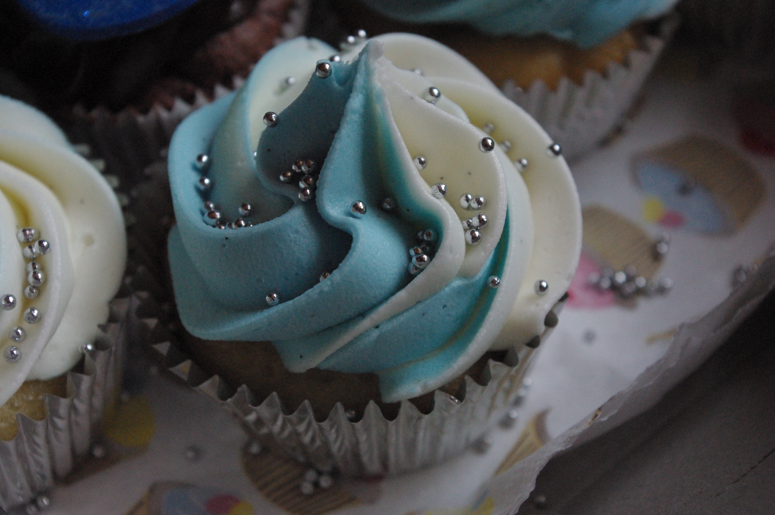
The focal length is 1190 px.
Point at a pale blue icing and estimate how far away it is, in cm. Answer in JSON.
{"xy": [314, 237], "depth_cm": 19.0}
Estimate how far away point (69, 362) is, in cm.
20.6
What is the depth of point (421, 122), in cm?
19.4
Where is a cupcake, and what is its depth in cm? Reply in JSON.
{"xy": [369, 250], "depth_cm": 18.6}
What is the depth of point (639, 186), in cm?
27.0
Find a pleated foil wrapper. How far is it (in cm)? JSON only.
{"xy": [373, 429], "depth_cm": 20.4}
